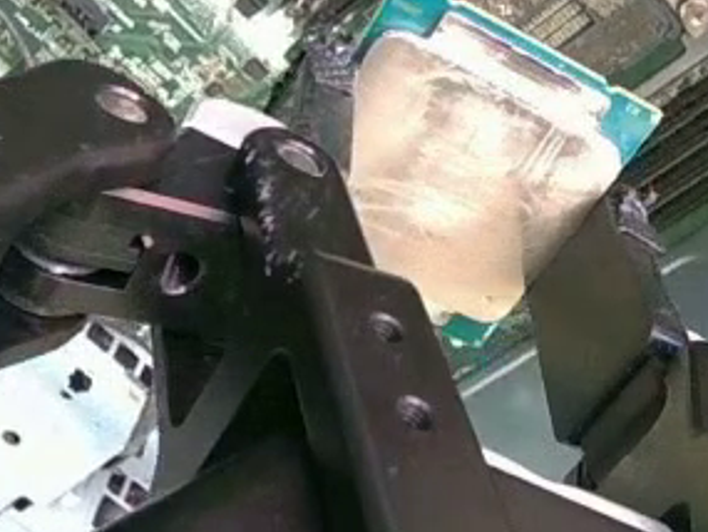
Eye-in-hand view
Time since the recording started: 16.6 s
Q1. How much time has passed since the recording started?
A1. 16.6 s

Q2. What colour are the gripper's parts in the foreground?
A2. Black

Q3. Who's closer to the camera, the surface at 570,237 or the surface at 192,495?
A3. the surface at 192,495

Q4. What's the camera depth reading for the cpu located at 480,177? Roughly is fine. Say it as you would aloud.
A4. one hundred forty-six millimetres

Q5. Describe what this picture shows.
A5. A black robot gripper is close to a shiny metal-topped computer chip, with green circuit boards behind it.

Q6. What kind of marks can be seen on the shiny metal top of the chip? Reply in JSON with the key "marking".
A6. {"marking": "scratches and smudges"}

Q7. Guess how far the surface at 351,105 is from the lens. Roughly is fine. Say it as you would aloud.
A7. one hundred thirty-one millimetres

